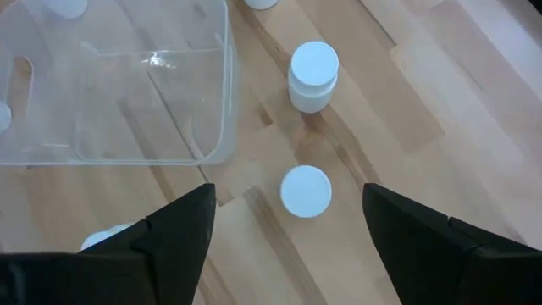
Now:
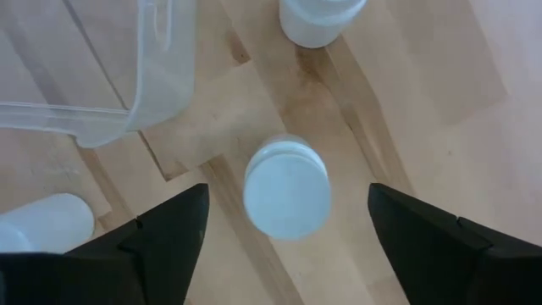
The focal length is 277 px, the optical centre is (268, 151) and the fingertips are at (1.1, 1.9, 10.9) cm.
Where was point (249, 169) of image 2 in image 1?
[280, 184]
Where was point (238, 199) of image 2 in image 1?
[270, 216]
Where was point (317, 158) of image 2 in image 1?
[323, 173]
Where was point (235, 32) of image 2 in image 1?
[263, 107]
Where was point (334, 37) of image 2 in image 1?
[324, 105]
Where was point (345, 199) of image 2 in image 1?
[344, 210]
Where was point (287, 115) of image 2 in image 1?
[299, 155]
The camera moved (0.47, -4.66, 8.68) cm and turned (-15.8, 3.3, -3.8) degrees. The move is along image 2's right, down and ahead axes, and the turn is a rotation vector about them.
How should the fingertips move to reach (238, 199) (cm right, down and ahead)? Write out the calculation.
Same point in image 1: (270, 216)
Lens distortion: small
Corrected for the turn = (270, 216) rotated by (15.8, -3.3, 3.8) degrees = (252, 138)
Shift in y = 138 - 199 = -61 px
Pixels from centre = 138 - 151 = -13 px
Depth = (focal length · move down - pixels from centre · move ahead) / shift = (277 · (-4.66) - (-13) · 8.68) / (-61) = (-1290.82 - (-112.84)) / (-61) = -1177.98 / (-61) = 19.3 cm
Right of the camera = (x - centre x) · depth / focal length = (238 - 268) · 19.3 / 277 = -2.1 cm
Down from the camera = (y - centre y) · depth / focal length = (199 - 151) · 19.3 / 277 = 3.3 cm
Offset = (right, down, depth) - fingertips = (-2.1, 3.3, 19.3) - (1.1, 1.9, 10.9) = (-3.2, 1.4, 8.4) cm
Would closing now pinch that exact spot? no
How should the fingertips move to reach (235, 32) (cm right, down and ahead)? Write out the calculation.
Same point in image 1: (263, 107)
Lens distortion: small, but the parallax is too slight for a reliable depth
Estimated depth ≈ 17.6 cm
Right of the camera = (x - centre x) · depth / focal length = (235 - 268) · 17.6 / 277 = -2.1 cm
Down from the camera = (y - centre y) · depth / focal length = (32 - 151) · 17.6 / 277 = -7.6 cm
Offset = (right, down, depth) - fingertips = (-2.1, -7.6, 17.6) - (1.1, 1.9, 10.9) = (-3.2, -9.5, 6.7) cm
Would closing now pinch that exact spot? no
